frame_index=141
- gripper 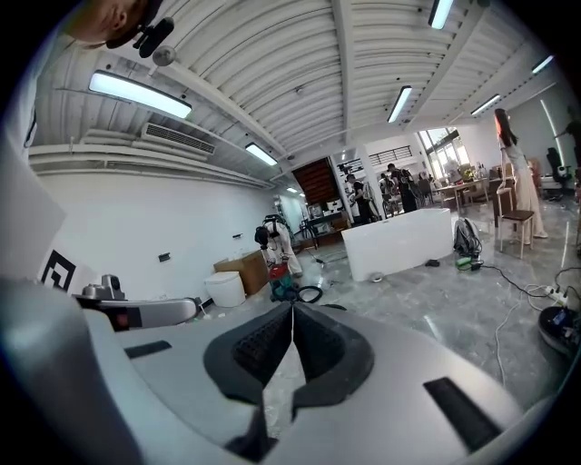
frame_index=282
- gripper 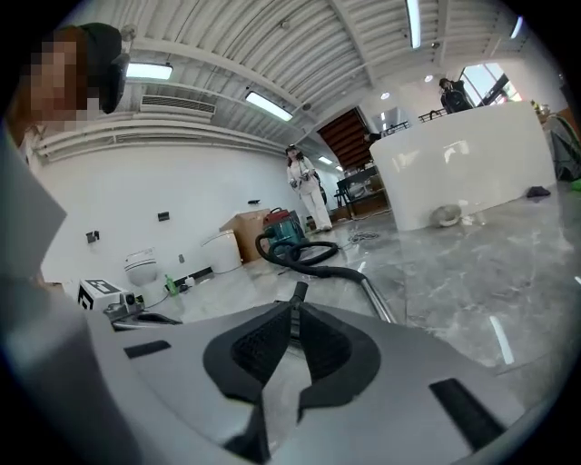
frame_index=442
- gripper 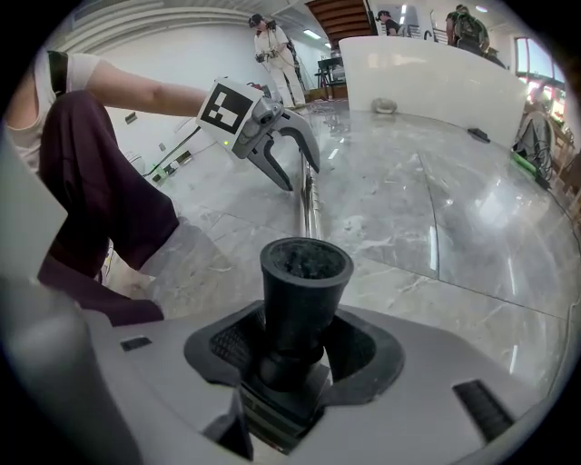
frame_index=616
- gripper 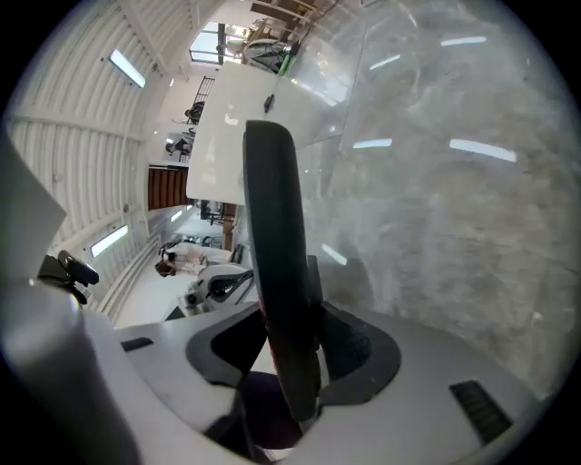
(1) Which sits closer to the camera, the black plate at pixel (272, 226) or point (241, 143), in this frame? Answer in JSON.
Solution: {"answer": "black plate at pixel (272, 226)"}
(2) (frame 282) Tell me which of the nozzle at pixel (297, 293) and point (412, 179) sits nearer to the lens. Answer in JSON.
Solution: {"answer": "nozzle at pixel (297, 293)"}
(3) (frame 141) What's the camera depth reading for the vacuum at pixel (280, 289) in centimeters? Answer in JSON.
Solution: {"answer_cm": 169}
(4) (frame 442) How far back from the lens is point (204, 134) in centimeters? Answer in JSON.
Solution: {"answer_cm": 136}
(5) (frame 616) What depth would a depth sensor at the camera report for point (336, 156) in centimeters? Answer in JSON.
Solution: {"answer_cm": 19}
